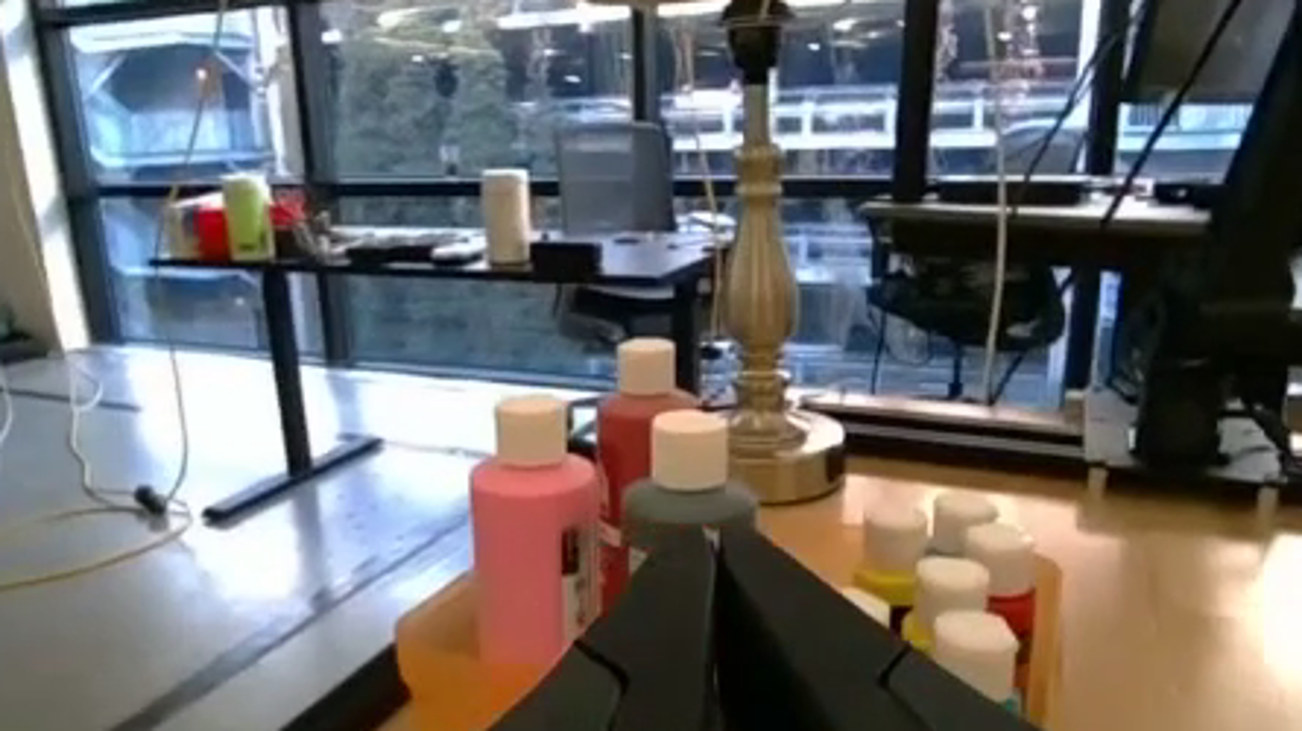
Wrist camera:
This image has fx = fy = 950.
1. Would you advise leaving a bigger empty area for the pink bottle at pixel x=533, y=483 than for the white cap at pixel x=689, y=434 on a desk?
yes
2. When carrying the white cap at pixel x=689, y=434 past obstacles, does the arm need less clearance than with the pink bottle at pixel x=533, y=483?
yes
